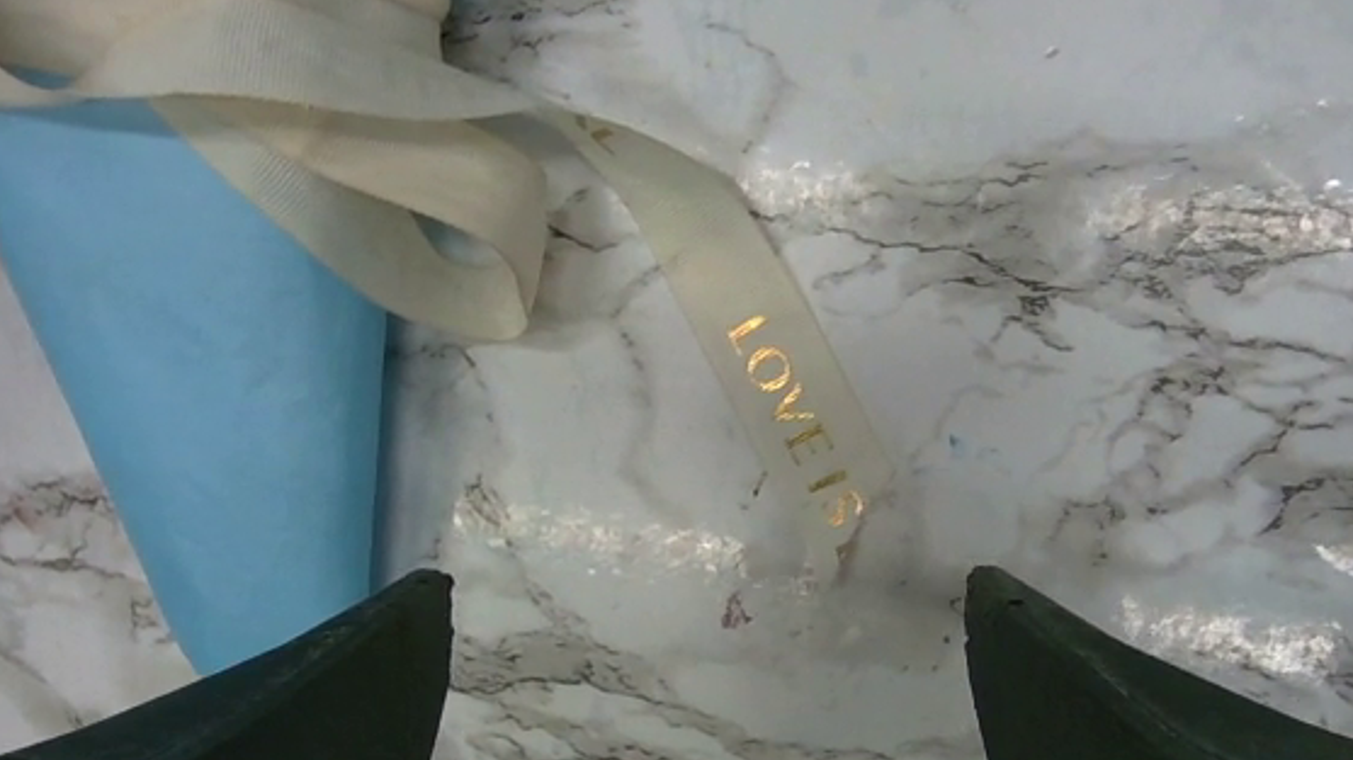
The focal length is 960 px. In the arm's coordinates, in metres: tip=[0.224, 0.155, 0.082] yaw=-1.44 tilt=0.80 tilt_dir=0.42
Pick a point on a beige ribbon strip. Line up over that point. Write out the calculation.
Beige ribbon strip: at (302, 74)
Where the gripper would land: (801, 520)
Gap right in the image ≈ -0.079 m
Gap up in the image ≈ 0.088 m
Image right, in the arm's axes = (cos(yaw), sin(yaw)) = (cos(-1.44), sin(-1.44)) = (0.130, -0.991)
Image up, in the arm's axes = (-sin(yaw), cos(yaw)) = (0.991, 0.130)
Move = gap right × image right + gap up × image up = -0.079 × (0.130, -0.991) + 0.088 × (0.991, 0.130) = (0.077, 0.090) m
Goal = tip + move = (0.224, 0.155) + (0.077, 0.090) = (0.301, 0.245) m
Length of the move = √(0.077² + 0.090²) = 0.118 m
Lined up to begin with (within 0.02 m)? 0.118 ≥ 0.02, so no
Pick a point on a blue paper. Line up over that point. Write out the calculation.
Blue paper: at (214, 358)
Where the gripper would land: (801, 520)
Gap right in the image ≈ -0.118 m
Gap up in the image ≈ 0.038 m
Image right, in the arm's axes = (cos(yaw), sin(yaw)) = (cos(-1.44), sin(-1.44)) = (0.130, -0.991)
Image up, in the arm's axes = (-sin(yaw), cos(yaw)) = (0.991, 0.130)
Move = gap right × image right + gap up × image up = -0.118 × (0.130, -0.991) + 0.038 × (0.991, 0.130) = (0.022, 0.122) m
Goal = tip + move = (0.224, 0.155) + (0.022, 0.122) = (0.246, 0.277) m
Length of the move = √(0.022² + 0.122²) = 0.124 m
Lined up to begin with (within 0.02 m)? 0.124 ≥ 0.02, so no
